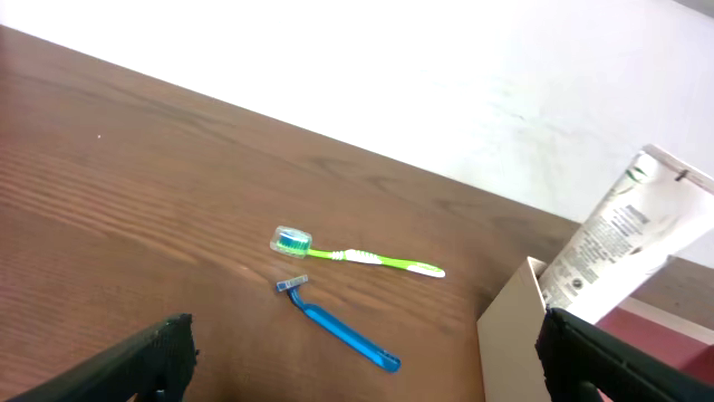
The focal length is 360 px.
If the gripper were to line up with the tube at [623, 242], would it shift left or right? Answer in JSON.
{"value": "right"}
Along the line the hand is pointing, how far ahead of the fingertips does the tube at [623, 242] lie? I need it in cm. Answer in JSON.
{"value_cm": 13.3}
